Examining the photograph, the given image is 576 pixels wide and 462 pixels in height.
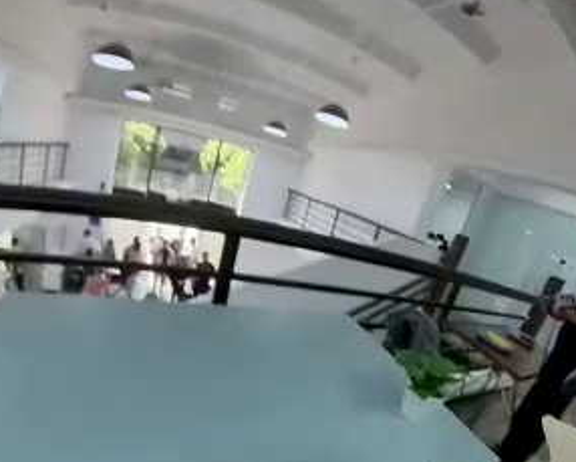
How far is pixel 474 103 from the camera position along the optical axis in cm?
381.3

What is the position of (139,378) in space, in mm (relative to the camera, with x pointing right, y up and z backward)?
(-321, -285, -570)

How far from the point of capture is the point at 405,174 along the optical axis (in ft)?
16.371

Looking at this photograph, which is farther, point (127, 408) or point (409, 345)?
point (409, 345)

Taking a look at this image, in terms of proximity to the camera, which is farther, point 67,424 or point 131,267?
point 131,267

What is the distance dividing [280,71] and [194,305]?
619.5cm

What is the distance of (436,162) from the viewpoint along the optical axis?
4416 millimetres

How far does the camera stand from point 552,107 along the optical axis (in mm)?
2752

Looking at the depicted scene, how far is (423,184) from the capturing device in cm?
459.7

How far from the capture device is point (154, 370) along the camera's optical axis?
60.6 cm

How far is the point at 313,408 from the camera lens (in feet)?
1.907

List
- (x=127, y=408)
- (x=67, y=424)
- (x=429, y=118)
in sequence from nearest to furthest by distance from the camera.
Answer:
(x=67, y=424) → (x=127, y=408) → (x=429, y=118)

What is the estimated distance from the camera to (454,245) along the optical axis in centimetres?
351.2

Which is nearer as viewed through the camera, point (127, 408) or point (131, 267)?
point (127, 408)

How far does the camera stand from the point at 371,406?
62.2 centimetres

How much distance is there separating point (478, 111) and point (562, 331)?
11.695 feet

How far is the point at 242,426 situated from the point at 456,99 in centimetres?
497.9

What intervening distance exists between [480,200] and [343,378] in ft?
16.970

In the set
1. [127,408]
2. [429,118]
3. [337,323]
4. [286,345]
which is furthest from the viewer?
[429,118]

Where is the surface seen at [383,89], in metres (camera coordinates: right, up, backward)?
(1.687, 2.735, -5.694)

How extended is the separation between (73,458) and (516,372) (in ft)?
5.144

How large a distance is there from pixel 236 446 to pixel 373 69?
5.902 meters

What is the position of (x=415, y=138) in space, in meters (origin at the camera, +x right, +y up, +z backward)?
(1.950, 1.552, -4.724)
